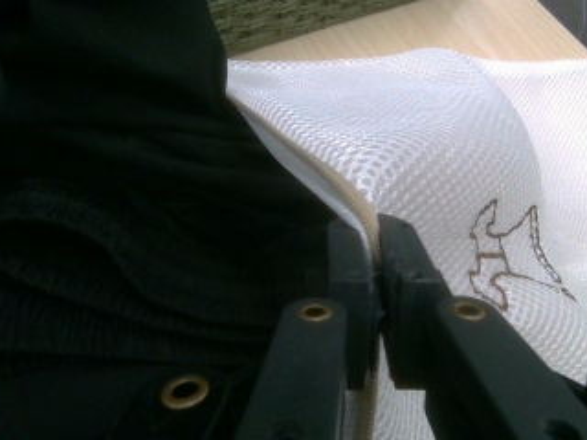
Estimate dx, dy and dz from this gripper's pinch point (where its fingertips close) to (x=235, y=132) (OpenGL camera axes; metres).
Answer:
(-0.046, 0.047, -0.079)

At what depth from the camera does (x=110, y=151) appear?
0.560 feet

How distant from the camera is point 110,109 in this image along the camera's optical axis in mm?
166

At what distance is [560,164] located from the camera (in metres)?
0.294

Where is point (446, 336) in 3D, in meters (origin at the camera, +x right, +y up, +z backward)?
(0.025, -0.019, -0.063)

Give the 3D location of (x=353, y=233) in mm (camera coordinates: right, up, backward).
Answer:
(15, -3, -101)

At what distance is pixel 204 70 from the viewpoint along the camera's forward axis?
0.580 ft

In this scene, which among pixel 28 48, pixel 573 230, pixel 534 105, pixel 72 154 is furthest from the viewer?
pixel 534 105

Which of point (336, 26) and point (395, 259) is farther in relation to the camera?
point (336, 26)

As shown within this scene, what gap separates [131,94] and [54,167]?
1.77 inches

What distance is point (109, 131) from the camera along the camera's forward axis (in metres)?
0.170

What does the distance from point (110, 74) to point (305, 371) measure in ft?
0.471

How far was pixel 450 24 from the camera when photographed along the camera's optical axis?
1.156ft

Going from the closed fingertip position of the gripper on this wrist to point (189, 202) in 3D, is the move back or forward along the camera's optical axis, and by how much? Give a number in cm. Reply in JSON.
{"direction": "forward", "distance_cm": 7.8}

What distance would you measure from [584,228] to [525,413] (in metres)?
0.291

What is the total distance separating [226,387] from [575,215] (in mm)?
307

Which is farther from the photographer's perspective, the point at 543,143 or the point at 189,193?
the point at 543,143

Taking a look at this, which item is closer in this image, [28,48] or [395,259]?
[395,259]

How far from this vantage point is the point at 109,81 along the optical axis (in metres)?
0.159

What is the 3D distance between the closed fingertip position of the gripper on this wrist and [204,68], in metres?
0.113

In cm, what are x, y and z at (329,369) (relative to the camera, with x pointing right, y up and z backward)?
(0.5, -2.2, -5.7)

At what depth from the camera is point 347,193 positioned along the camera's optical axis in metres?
0.118

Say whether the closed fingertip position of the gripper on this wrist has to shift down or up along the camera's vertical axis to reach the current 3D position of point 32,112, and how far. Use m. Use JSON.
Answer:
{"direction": "up", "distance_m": 0.045}

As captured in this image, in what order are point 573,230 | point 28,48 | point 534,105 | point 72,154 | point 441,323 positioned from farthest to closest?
point 534,105
point 573,230
point 72,154
point 28,48
point 441,323

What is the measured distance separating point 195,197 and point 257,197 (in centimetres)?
2.8

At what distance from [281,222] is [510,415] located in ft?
0.493

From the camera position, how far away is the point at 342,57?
31.9 cm
